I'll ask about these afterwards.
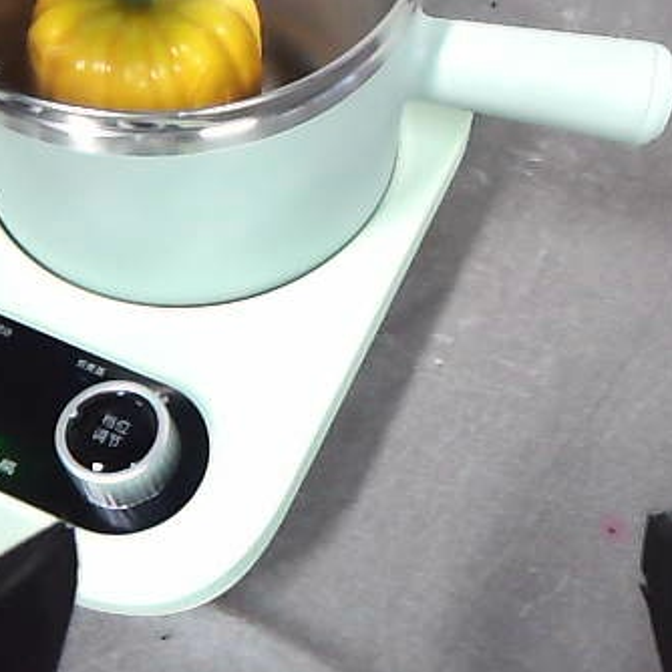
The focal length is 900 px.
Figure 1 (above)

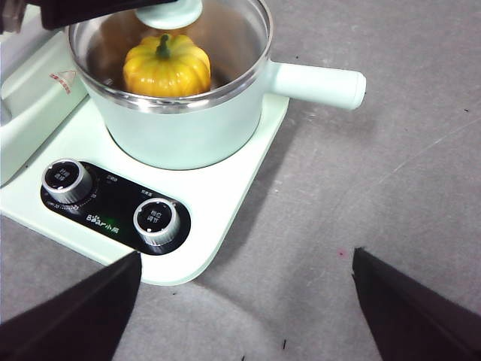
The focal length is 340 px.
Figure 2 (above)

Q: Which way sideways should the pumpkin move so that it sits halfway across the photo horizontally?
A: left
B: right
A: B
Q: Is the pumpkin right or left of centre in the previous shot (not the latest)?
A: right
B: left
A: B
